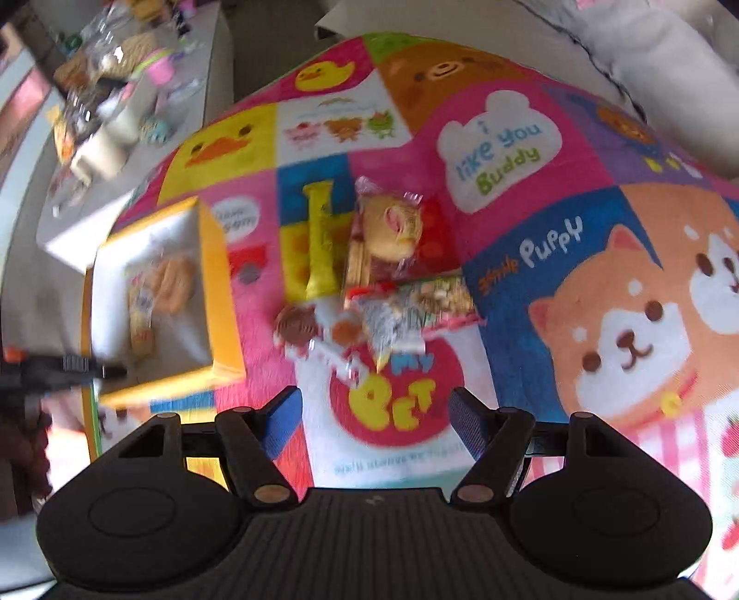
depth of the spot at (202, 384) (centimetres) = 31.0
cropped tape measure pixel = not visible
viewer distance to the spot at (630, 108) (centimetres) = 51.4
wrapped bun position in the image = (395, 226)
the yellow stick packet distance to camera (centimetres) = 35.6
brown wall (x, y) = not in the image
